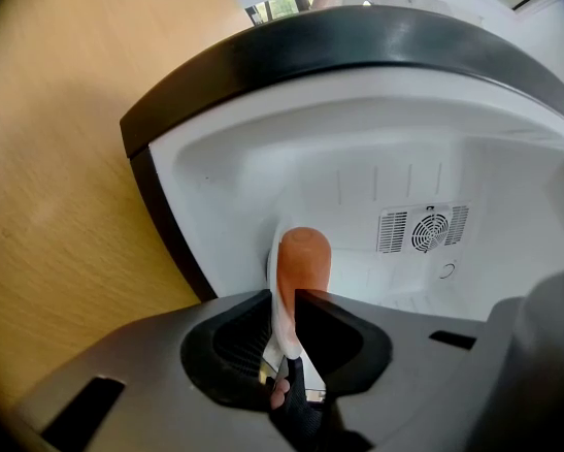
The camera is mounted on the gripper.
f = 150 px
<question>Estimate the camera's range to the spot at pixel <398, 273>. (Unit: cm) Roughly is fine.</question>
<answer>30 cm</answer>
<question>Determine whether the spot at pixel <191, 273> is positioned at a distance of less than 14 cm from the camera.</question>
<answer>Yes</answer>
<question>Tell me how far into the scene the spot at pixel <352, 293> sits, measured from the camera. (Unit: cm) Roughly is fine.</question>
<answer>36 cm</answer>
